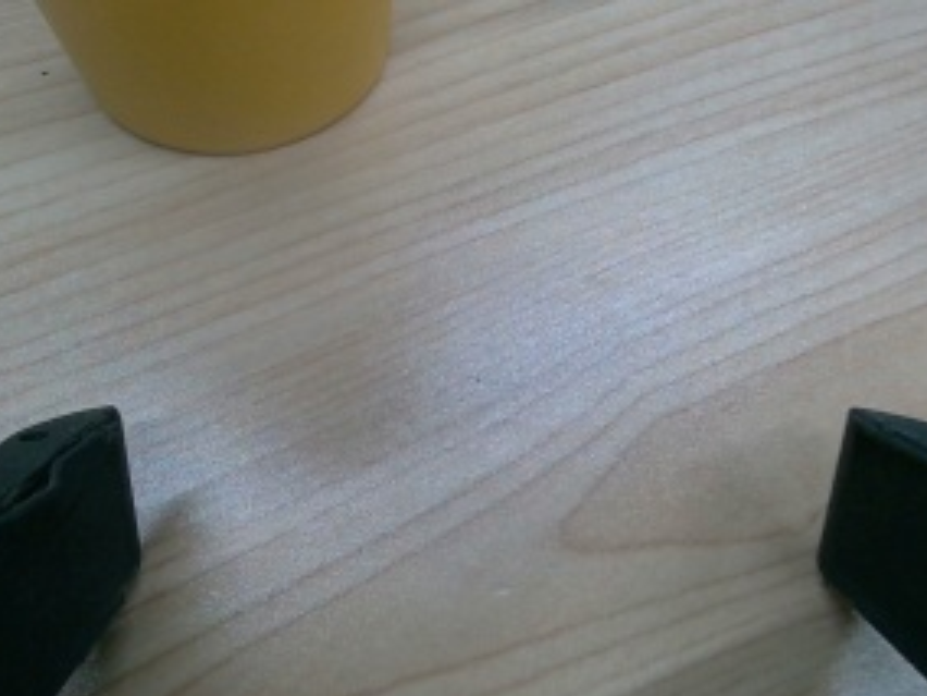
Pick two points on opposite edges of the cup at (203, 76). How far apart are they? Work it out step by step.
True size ≈ 5.1 cm
Edges: (83, 76), (377, 76)
Apparent size = 377 − 83 = 294 px
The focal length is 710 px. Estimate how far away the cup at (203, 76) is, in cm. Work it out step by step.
Distance from the camera = focal length × true size / apparent size = 710 × 5.1 / 294 = 12.3 cm
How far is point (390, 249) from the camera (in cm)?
12.0
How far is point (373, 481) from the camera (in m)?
0.10
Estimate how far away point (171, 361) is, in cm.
11.0
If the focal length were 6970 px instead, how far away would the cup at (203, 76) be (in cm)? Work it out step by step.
Distance from the camera = focal length × true size / apparent size = 6970 × 5.1 / 294 = 120.9 cm
